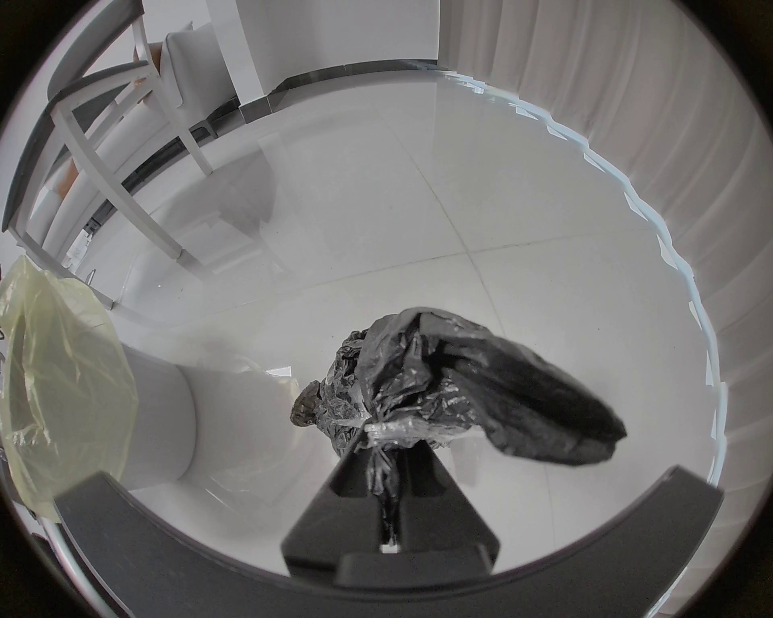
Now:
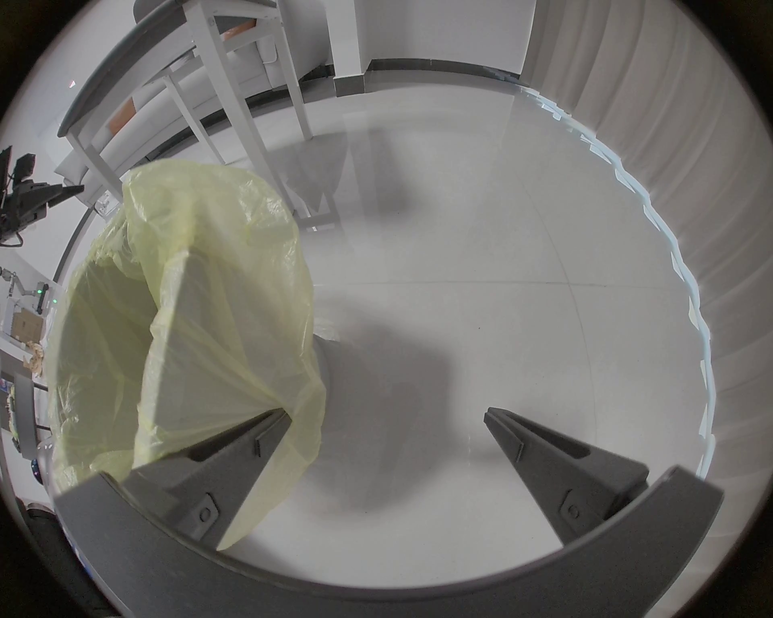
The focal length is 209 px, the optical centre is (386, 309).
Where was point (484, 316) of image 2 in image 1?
[335, 320]
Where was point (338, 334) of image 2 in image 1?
[200, 365]
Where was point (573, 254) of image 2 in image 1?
[473, 215]
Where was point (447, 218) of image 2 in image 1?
[306, 218]
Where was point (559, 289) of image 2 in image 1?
[448, 262]
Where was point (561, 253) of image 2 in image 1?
[453, 218]
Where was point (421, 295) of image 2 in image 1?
[267, 311]
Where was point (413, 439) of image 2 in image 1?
[266, 472]
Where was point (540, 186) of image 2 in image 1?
[433, 154]
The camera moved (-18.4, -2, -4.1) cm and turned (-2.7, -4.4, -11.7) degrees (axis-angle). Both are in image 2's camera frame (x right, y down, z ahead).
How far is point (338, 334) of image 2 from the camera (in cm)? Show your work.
Match in image 1: (200, 365)
Lens distortion: too large to triangulate
Depth by eye ≈ 28.8 cm
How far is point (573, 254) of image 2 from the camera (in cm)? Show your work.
Match in image 1: (473, 215)
Lens distortion: too large to triangulate
Depth by eye ≈ 32.2 cm
